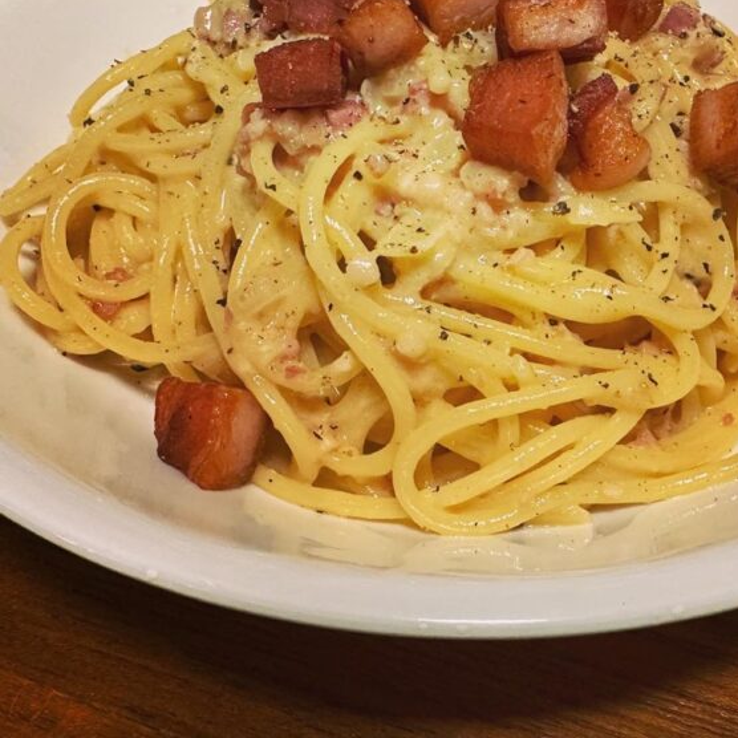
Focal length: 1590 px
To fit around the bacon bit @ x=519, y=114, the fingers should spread 0.7 in.
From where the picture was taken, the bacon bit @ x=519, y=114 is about 10.7 in away.
